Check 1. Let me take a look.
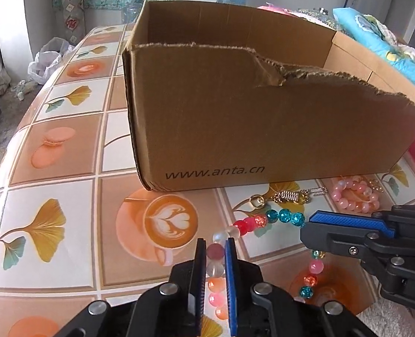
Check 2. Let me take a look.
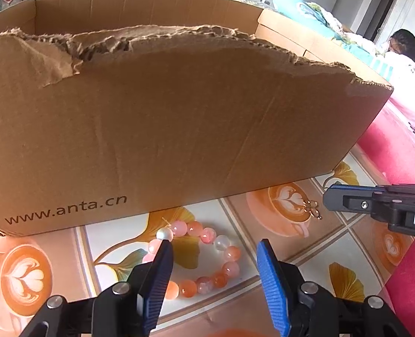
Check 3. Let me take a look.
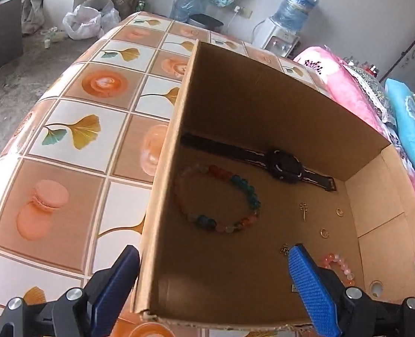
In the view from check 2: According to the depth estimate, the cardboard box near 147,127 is nine centimetres from the camera.
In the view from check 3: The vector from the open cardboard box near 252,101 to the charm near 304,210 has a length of fifteen centimetres.
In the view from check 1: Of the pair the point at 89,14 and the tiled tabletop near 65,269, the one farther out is the point at 89,14.
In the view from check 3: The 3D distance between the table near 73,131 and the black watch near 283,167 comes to twenty-five centimetres.
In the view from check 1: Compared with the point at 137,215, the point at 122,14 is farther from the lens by one hundred thirty-three centimetres.
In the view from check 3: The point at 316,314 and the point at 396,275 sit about twenty-three centimetres from each other.
